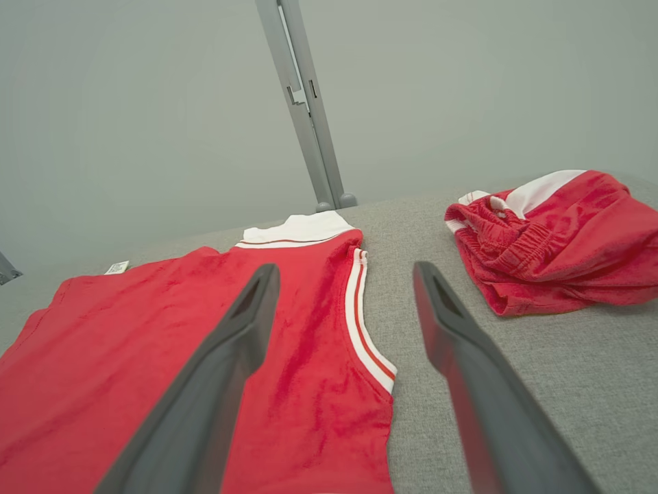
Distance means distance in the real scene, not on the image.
**Based on this photo, what's the distance between the spot at pixel x=266, y=477 and the spot at pixel x=510, y=84? Roughly is fine.**
750 millimetres

**Pick the nearer of the spot at pixel x=405, y=116 and the spot at pixel x=9, y=445.**
The spot at pixel x=9, y=445

**Estimate depth: the spot at pixel x=460, y=42. Roughly is fine.**
612 millimetres

**How far is the spot at pixel x=114, y=208 beyond the spot at pixel x=266, y=477 as seen from the camera? Roughly is fine.**
654 millimetres

**how far away is the spot at pixel x=275, y=42 from the camera in this shot
Roughly is fine.**
628 millimetres

**What's the depth to the spot at pixel x=510, y=84? Roughly is fine.**
645 millimetres

